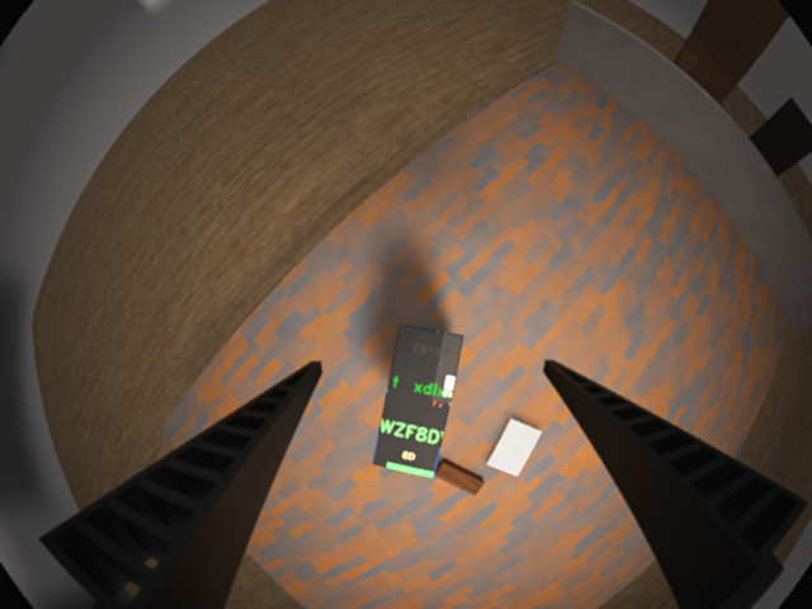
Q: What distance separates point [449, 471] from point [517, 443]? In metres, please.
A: 0.101 meters
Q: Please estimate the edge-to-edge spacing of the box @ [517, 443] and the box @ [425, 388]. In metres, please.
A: 0.090 meters
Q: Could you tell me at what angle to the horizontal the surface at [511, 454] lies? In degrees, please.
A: 0 deg
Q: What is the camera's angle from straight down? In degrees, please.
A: 12 deg
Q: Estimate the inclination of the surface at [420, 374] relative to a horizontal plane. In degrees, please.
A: 0 deg
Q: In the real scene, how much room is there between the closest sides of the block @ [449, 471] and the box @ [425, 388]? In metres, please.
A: 0.066 meters
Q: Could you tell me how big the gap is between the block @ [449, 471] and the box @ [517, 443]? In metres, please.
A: 0.025 meters
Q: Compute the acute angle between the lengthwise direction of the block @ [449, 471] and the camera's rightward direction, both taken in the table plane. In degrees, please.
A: 30 deg
